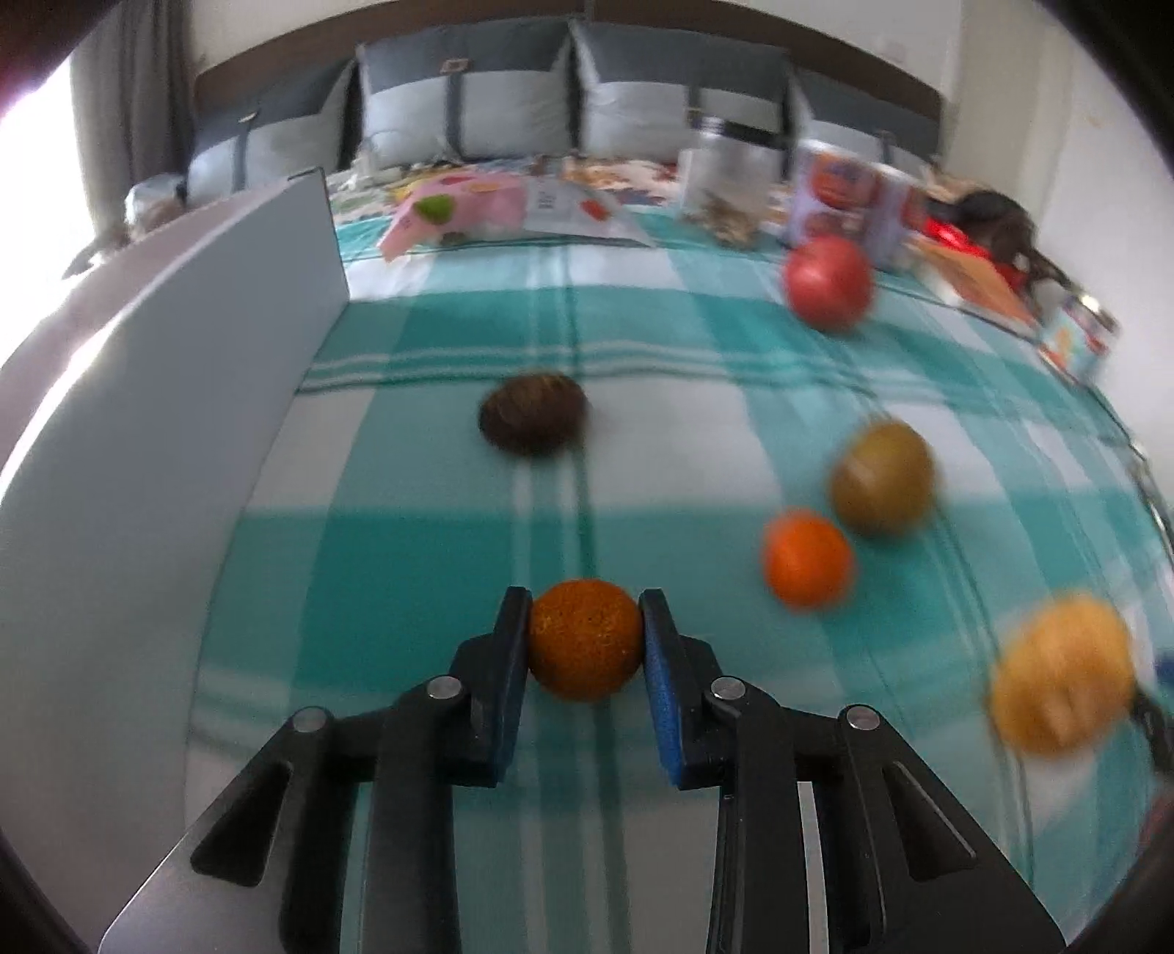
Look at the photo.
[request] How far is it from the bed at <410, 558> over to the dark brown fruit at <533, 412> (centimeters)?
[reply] 7.0
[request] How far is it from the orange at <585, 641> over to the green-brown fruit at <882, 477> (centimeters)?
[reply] 11.8
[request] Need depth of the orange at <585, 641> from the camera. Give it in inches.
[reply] 3.8
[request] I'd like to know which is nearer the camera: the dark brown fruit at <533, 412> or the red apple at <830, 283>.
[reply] dark brown fruit
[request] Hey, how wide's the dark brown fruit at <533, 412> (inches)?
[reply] 1.7
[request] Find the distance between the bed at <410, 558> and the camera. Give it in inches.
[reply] 5.8
